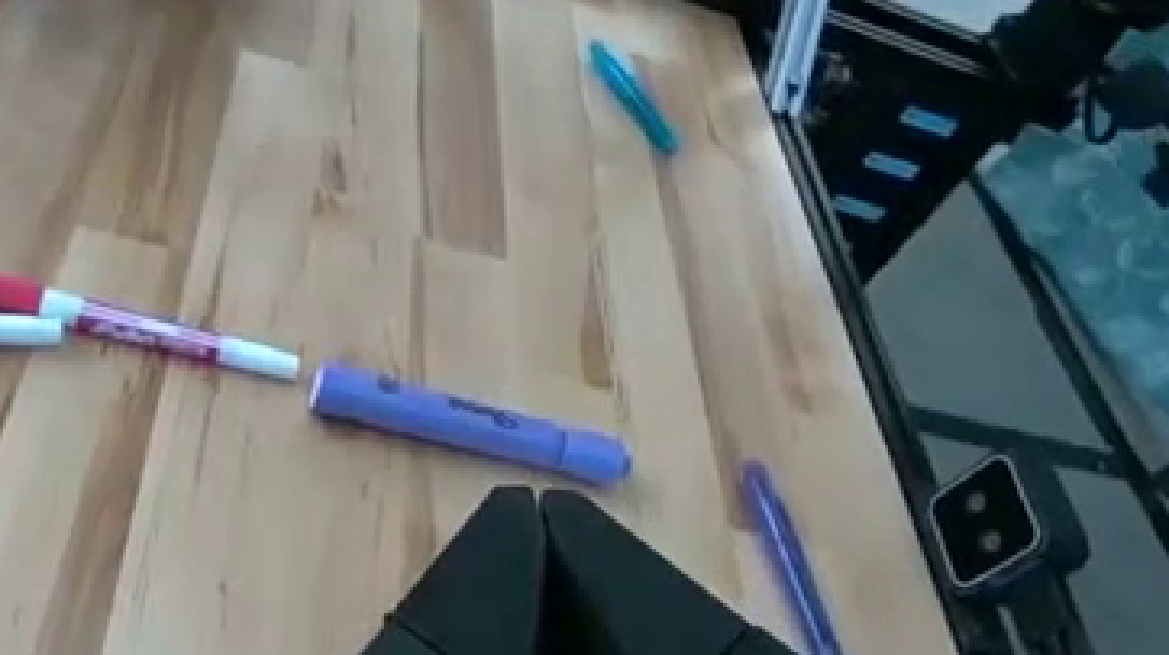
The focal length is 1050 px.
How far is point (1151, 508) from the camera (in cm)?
203.2
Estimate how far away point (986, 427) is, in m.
2.021
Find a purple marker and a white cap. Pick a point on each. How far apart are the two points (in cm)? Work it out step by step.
Purple marker: pixel (360, 398), depth ≈ 36.8 cm
White cap: pixel (243, 356), depth ≈ 37.2 cm
Difference in the image plane ≈ 4.4 cm
Depth difference = 37.2 - 36.8 = 0.4 cm
Distance = √(difference in the image plane² + depth difference²) = √(4.4² + 0.4²) = 4.4 cm
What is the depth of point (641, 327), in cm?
46.8
